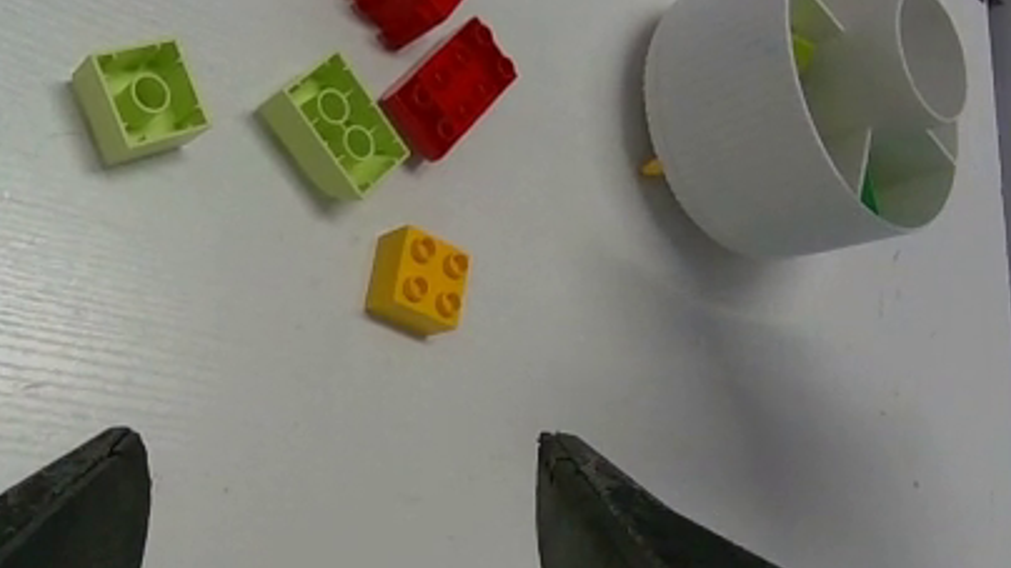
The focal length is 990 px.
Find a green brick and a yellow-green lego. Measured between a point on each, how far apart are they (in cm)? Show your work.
Green brick: pixel (329, 123), depth: about 35.5 cm
Yellow-green lego: pixel (133, 91), depth: about 31.1 cm
Offset in the image plane: about 6.0 cm
Depth offset = 35.5 - 31.1 = 4.4 cm
Distance = sqrt(offset in the image plane^2 + depth offset^2) = sqrt(6.0^2 + 4.4^2) = 7.4 cm
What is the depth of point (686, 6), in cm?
46.4
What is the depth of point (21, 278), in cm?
30.3
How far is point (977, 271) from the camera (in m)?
0.69
